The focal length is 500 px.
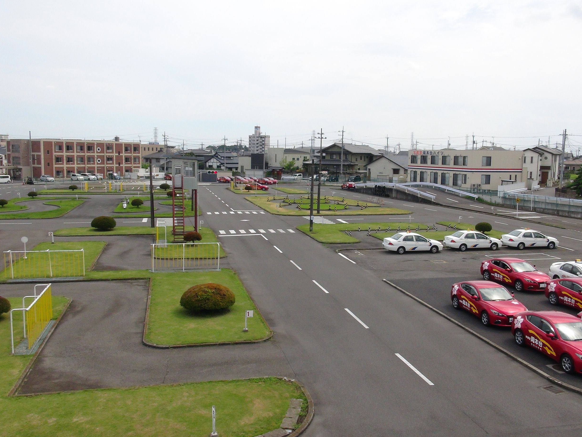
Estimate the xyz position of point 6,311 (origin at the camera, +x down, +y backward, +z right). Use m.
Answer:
(3.57, -19.15, -10.86)

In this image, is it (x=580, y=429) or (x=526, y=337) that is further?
(x=526, y=337)

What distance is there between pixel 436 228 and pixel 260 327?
30511 mm

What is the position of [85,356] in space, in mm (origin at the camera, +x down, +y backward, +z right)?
(4425, -16078, -6609)

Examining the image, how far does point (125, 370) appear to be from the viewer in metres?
15.0

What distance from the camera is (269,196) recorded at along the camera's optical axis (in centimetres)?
7741

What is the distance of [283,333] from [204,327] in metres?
3.00

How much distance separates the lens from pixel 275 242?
37.7 metres

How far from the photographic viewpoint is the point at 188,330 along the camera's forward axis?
60.3ft

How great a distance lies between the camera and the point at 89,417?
12.0 metres

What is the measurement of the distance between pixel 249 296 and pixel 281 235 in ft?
60.5

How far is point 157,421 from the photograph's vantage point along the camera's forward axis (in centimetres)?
1186

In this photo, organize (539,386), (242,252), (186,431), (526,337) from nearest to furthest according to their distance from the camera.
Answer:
1. (186,431)
2. (539,386)
3. (526,337)
4. (242,252)

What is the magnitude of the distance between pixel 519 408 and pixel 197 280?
16823 millimetres

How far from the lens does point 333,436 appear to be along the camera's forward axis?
11.6m

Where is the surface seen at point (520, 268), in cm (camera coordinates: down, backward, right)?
(260, -2548, 1194)

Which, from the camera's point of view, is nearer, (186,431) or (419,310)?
(186,431)

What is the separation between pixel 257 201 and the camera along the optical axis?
225 feet

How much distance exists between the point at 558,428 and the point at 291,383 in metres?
6.95

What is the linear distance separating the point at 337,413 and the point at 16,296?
666 inches

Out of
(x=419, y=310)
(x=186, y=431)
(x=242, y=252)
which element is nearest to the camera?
(x=186, y=431)

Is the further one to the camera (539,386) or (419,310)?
(419,310)

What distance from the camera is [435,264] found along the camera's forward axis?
30876 millimetres
